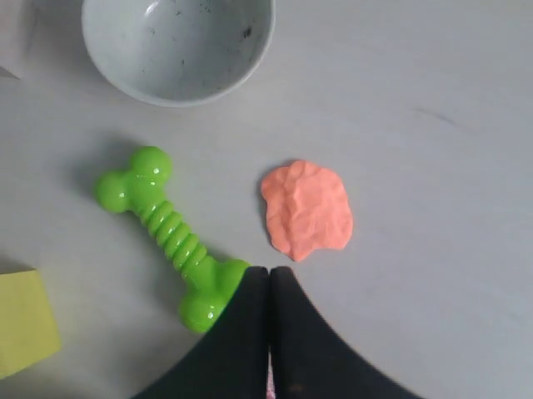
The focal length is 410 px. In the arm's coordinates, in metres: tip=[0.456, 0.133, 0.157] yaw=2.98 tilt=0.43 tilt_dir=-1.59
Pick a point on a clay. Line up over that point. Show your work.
Clay: pixel (310, 218)
Going straight down, the gripper lands at: (278, 246)
Error right in the picture ≈ 0.023 m
Error up in the picture ≈ 0.021 m
Picture right, in the arm's axes = (cos(yaw), sin(yaw)) = (cos(2.98), sin(2.98)) = (-0.987, 0.161)
Picture up, in the arm's axes = (-sin(yaw), cos(yaw)) = (-0.161, -0.987)
Move = error right × picture right + error up × picture up = 0.023 × (-0.987, 0.161) + 0.021 × (-0.161, -0.987) = (-0.026, -0.017) m
New position = tip + move = (0.456, 0.133) + (-0.026, -0.017) = (0.430, 0.116) m
Length of the move = √((-0.026)² + (-0.017)²) = 0.031 m
Lined up before moving (within 0.02 m)? 0.031 ≥ 0.02, so no
